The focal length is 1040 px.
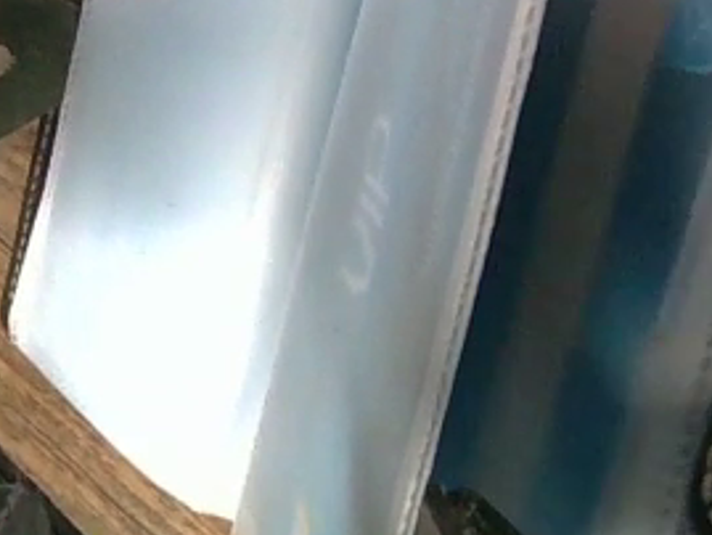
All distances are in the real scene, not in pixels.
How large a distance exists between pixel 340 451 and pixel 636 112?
4.5cm

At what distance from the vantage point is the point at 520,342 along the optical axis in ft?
0.381

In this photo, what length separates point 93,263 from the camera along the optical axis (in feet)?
0.566

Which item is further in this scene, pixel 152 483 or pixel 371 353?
pixel 152 483

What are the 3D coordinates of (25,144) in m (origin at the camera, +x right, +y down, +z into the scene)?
(-0.068, -0.025, 0.205)

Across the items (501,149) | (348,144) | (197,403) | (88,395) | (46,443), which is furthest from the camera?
(46,443)

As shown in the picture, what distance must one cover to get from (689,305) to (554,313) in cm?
1.4

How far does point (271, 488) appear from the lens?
0.135 m

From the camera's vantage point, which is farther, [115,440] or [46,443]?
[46,443]

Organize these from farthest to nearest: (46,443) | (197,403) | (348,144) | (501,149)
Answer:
(46,443)
(197,403)
(348,144)
(501,149)

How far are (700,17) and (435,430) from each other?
4.5 cm

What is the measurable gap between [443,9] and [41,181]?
0.122 meters

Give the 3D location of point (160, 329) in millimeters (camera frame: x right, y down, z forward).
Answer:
(-31, 10, 162)

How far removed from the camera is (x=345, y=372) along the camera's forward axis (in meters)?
0.112

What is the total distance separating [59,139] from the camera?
176mm

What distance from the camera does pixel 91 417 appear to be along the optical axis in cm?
18.2

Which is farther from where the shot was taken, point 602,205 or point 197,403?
point 197,403

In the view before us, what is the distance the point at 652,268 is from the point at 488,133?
0.028 m

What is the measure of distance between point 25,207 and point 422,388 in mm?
134

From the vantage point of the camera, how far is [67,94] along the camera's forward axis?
0.173 meters

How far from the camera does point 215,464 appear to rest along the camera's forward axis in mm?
159

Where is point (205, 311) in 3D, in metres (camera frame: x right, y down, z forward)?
(-0.023, 0.006, 0.155)

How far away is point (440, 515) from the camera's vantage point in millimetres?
91
